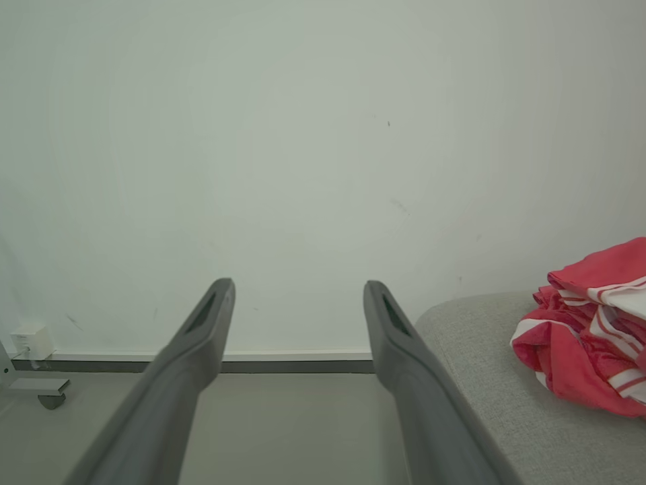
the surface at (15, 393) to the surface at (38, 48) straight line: 82.5 cm
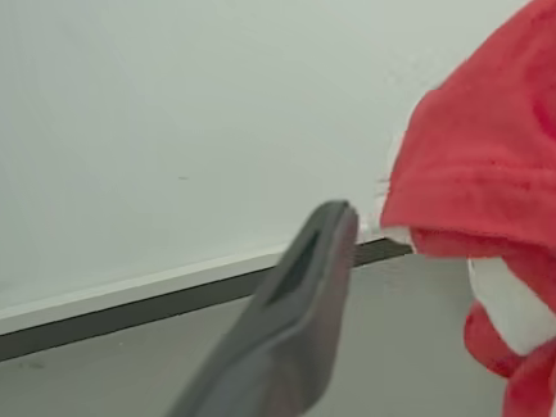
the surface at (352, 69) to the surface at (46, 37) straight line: 29.8 cm
